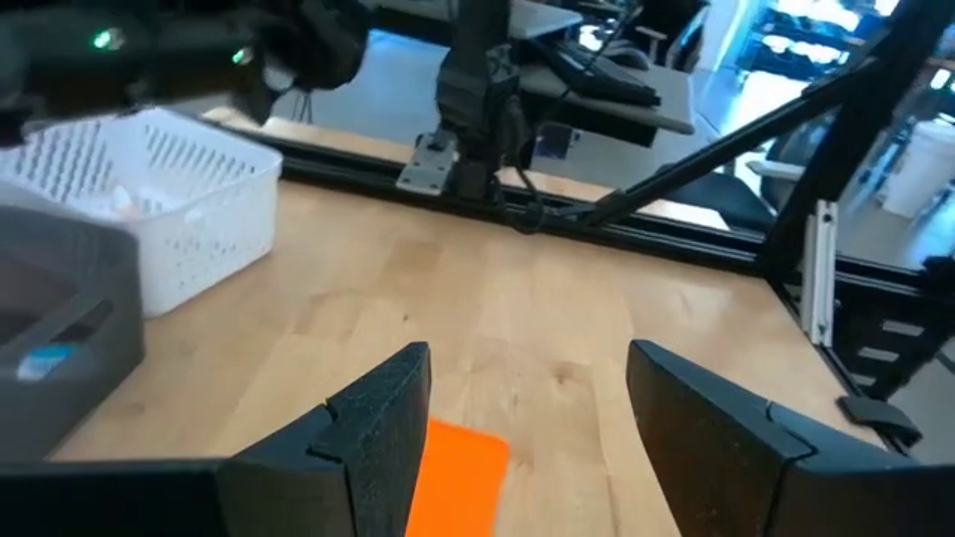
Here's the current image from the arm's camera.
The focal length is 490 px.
Along the approach vector, what's the offset from the TCP to the orange sheet seen at (x=454, y=478) (millimeters)? No need to be exact. Reply in plain English.
Answer:
126mm.
Say whether the arm needs to shift left or right to align with the orange sheet seen at (x=454, y=478). Reply in plain English.
Answer:
For the orange sheet seen at (x=454, y=478), it's left.
Please tell me how far I should go up or down in the end effector's frame to center on the orange sheet seen at (x=454, y=478). Use millimeters. No need to be exact. Reply in plain English.
Answer:
Should be 152mm down.
